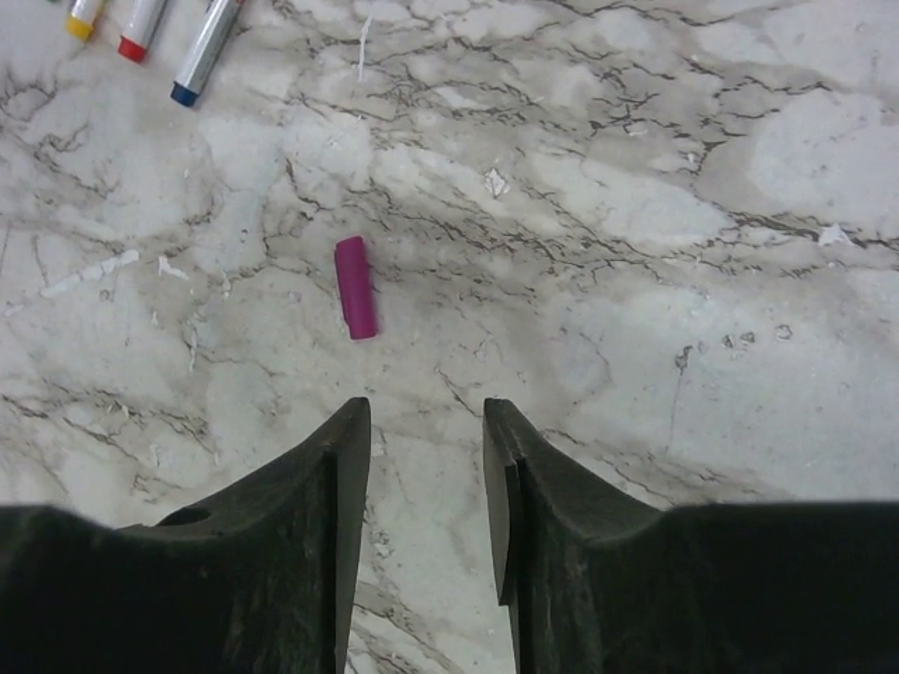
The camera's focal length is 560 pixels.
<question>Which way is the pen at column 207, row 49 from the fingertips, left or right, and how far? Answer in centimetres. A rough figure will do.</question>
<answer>Left: 10 cm</answer>
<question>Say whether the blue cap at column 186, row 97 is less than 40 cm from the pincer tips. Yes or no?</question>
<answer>Yes</answer>
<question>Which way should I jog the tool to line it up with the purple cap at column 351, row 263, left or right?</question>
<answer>Left</answer>
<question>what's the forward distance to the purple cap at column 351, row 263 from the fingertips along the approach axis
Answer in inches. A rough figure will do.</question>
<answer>3 in</answer>
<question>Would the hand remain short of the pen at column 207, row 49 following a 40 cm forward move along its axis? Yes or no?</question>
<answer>No</answer>
